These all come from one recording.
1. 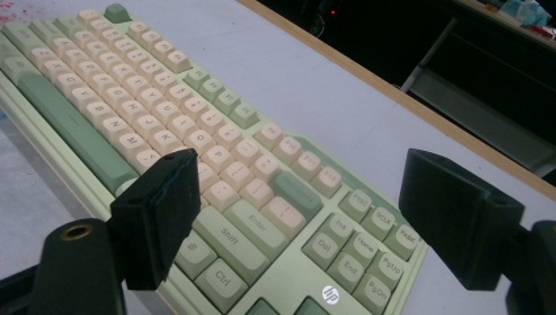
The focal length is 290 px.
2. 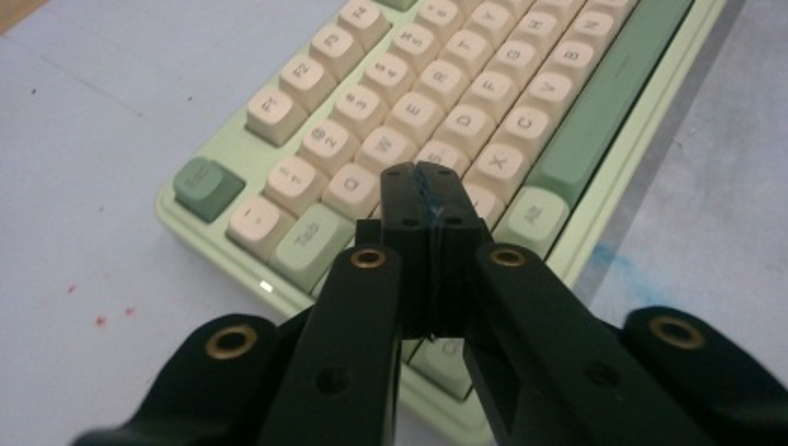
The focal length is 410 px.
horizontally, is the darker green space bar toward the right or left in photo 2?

right

